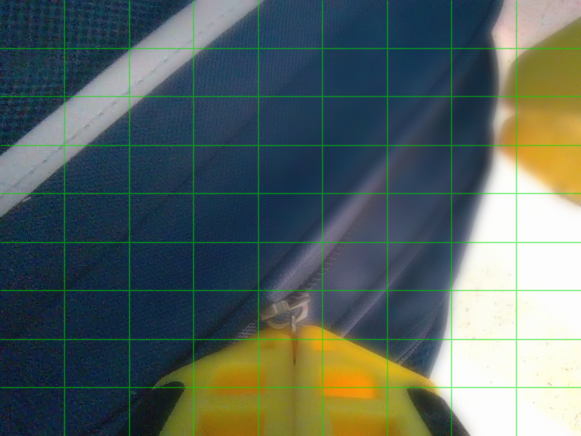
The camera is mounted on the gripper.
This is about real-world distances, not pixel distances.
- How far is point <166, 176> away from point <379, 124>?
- Best guess: 6.0 cm.
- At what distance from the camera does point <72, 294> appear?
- I'd estimate 8.1 cm.
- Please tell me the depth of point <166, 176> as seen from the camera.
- Estimated at 8.7 cm.
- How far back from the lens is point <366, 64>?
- 10.5 cm, roughly.
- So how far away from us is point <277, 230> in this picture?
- I'd say 9.1 cm.
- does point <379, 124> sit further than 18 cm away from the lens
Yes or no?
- No
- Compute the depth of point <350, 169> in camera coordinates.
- Estimated at 9.6 cm.
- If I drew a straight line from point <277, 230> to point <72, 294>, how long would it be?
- It comes to 5.1 cm.
